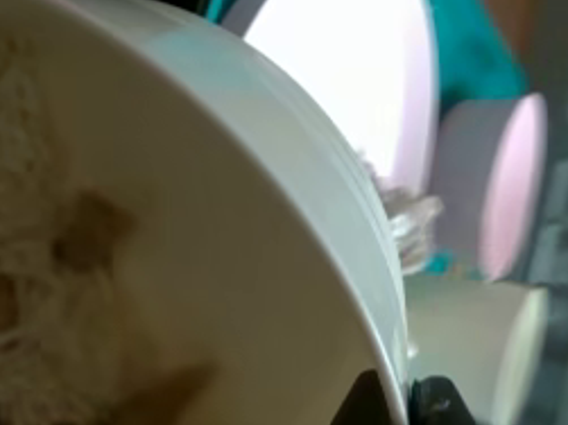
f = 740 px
- Find out if the surface at [483, 188] is farther than 68 centimeters from the camera
Write 1 for yes and 0 for no.
- 0
- Tell me if the surface at [562, 89] is nearer to the camera than 30 centimeters. Write 1 for yes and 0 for no.
- 0
- Which is farther out, the surface at [426, 213] or the surface at [555, 218]?
- the surface at [555, 218]
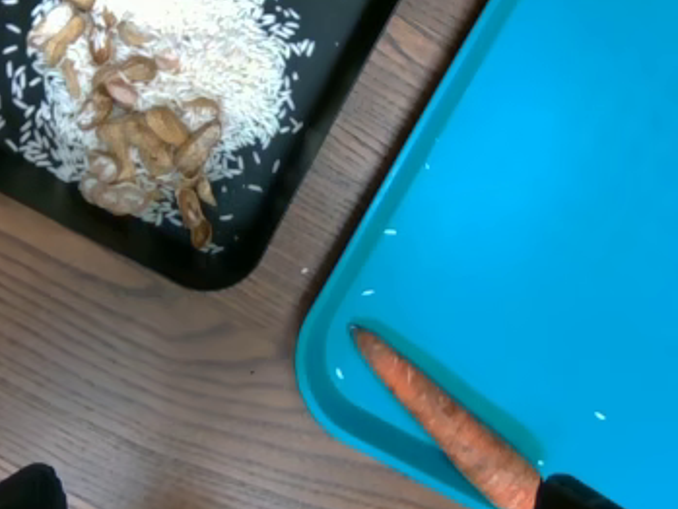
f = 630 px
- Find out if the surface at [375, 410] is farther than 67 centimeters from the camera
Write 1 for yes and 0 for no.
- 0
- Tell me if the surface at [356, 473] is nearer to the camera than 40 centimeters. Write 1 for yes and 0 for no.
- 1
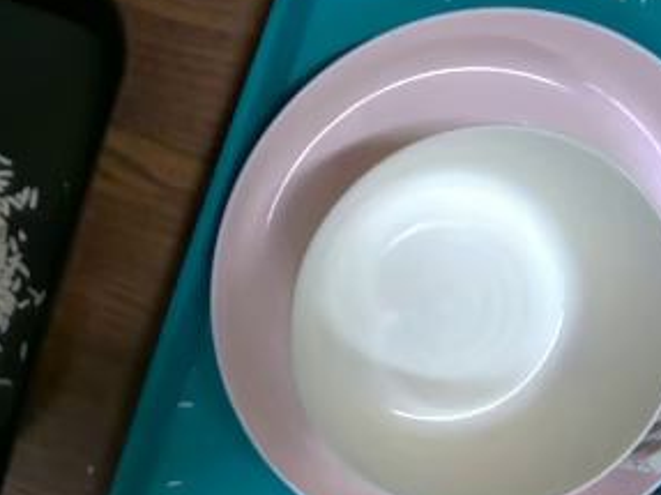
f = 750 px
- Find out if the surface at [622, 136] is farther than 40 centimeters from the camera
Write 1 for yes and 0 for no.
- 0
- Tell me if the surface at [593, 457] is nearer to the camera than 10 centimeters. Write 1 for yes and 0 for no.
- 0
